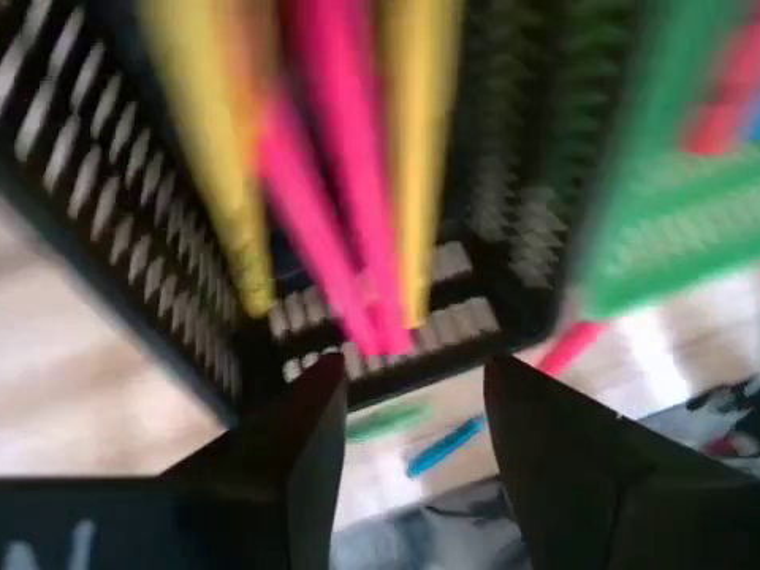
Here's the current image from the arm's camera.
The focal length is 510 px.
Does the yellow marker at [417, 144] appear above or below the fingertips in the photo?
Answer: The yellow marker at [417, 144] appears above the fingertips in the photo.
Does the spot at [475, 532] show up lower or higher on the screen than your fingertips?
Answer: The spot at [475, 532] is lower in the photo.
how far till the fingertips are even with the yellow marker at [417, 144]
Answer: 40 mm more.
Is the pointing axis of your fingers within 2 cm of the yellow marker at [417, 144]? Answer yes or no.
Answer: no
